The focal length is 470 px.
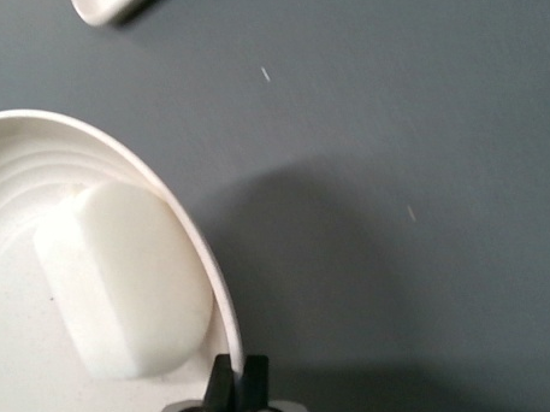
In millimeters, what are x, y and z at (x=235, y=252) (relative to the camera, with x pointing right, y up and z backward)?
(-21, -24, -243)

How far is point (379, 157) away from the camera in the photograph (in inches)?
7.76

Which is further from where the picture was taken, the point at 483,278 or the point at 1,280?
the point at 1,280

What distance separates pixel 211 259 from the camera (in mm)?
154

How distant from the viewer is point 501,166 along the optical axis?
170mm

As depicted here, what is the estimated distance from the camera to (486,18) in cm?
17.4

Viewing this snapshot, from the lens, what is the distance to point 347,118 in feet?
0.68

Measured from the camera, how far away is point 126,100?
298 millimetres

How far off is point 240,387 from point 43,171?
0.12m

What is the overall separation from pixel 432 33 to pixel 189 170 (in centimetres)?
14.3

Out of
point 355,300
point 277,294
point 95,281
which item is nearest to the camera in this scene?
point 95,281

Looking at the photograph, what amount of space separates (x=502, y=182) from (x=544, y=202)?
1.5cm

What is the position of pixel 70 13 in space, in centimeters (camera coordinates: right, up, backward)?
(-14.9, 14.0, -33.9)

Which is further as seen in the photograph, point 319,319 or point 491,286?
point 319,319

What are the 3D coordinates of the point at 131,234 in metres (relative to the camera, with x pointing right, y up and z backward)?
(-0.050, -0.010, -0.160)

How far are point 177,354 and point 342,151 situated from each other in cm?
11.0

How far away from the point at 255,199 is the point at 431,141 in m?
0.09

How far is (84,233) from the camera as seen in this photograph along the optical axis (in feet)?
0.50

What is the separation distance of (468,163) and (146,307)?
0.422 feet

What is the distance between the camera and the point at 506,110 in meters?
0.17

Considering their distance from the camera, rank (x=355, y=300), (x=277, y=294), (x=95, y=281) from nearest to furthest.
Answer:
(x=95, y=281) → (x=355, y=300) → (x=277, y=294)

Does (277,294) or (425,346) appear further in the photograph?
(277,294)

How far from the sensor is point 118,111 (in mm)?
303
